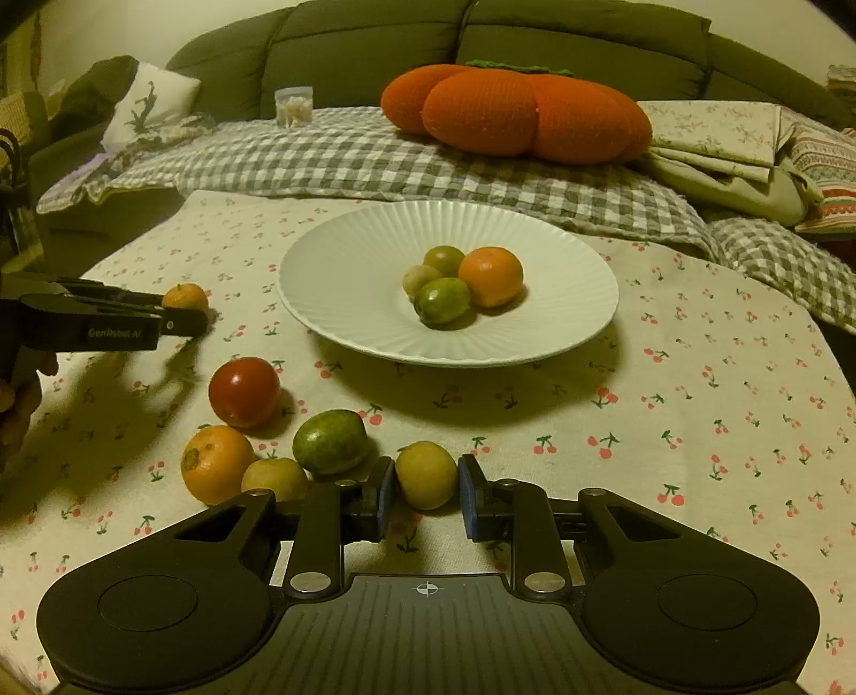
Question: If this photo were mirrored horizontally, which would appear on the right, the orange fruit at <491, 271> or the shiny red tomato at <245, 387>?
Answer: The shiny red tomato.

Question: If the arm picks up the shiny red tomato at <245, 387> and sets it down on the orange fruit at <491, 271>, is its sideways motion in the image rightward?
Answer: Yes.

Question: Does the yellow-green fruit at <426, 471> miss out on being the less distant of it and the orange fruit at <491, 271> from the lens?
Answer: No.

